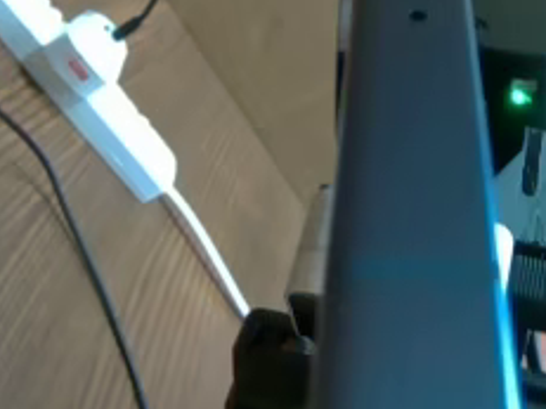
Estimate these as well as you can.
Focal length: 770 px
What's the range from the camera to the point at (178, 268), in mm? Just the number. 637
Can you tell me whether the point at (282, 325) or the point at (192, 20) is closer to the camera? point at (282, 325)
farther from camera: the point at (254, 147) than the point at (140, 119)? yes
